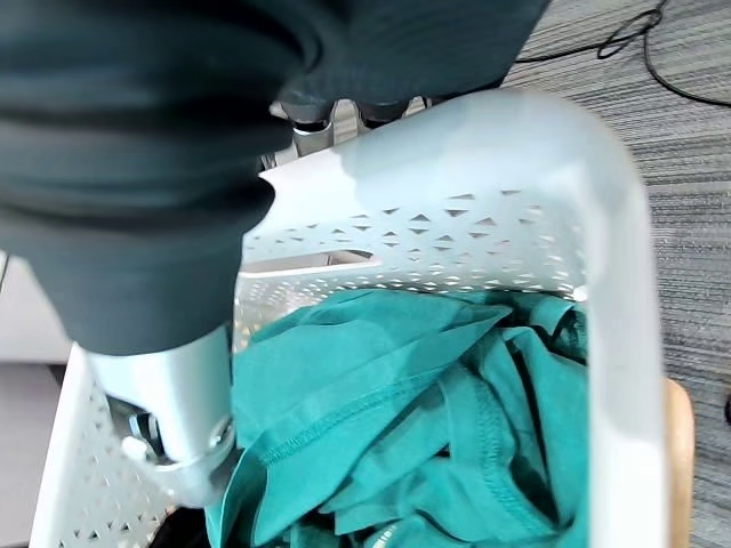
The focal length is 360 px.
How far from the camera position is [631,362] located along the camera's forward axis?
0.230ft

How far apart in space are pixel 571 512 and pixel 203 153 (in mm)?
159

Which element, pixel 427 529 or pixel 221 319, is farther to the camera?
pixel 427 529

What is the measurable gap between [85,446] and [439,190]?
20.1 centimetres

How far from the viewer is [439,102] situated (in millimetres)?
88

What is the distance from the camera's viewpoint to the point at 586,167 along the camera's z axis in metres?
0.07

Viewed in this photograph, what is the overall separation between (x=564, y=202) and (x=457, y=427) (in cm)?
9.8

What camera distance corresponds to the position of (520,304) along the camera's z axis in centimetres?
16.0

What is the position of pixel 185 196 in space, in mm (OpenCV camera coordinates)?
(-22, -12, 48)

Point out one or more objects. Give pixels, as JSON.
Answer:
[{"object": "teal garment", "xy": [434, 421]}]

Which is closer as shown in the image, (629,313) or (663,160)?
(629,313)

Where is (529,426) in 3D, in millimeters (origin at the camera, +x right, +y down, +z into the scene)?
(69, 52, 138)

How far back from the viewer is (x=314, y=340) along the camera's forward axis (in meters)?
0.22

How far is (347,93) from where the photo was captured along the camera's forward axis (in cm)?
7.6

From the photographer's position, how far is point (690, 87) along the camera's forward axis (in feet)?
1.72

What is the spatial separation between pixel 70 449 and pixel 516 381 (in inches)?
8.10

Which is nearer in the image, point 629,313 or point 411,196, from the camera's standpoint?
point 629,313

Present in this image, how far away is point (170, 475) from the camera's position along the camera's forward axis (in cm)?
7.3
